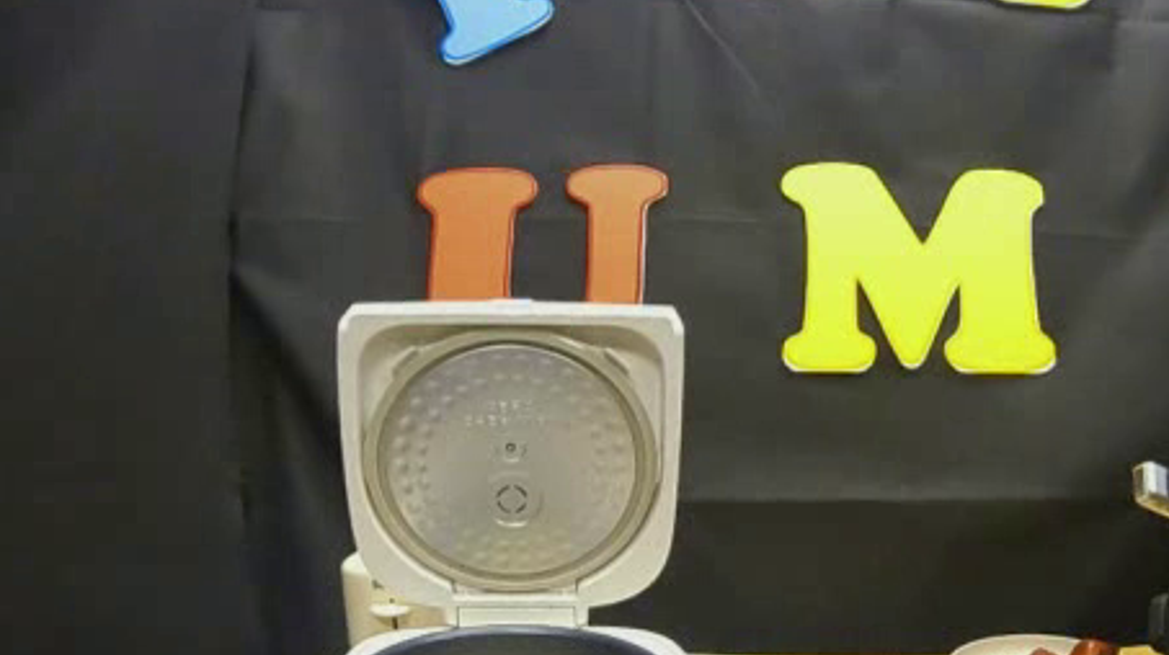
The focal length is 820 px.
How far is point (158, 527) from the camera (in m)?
0.811
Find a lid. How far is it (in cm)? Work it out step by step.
Position in the image: (504, 395)
Edge pixels: (344, 461), (677, 461)
Apparent span = 677 − 344 = 333 px
True span ≈ 22.2 cm
Distance from the camera = focal length × true span / apparent span = 820 × 22.2 / 333 = 54.7 cm
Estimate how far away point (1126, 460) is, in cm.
90.8
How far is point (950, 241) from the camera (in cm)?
94.4
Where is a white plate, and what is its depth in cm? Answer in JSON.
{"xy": [974, 653], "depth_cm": 77.3}
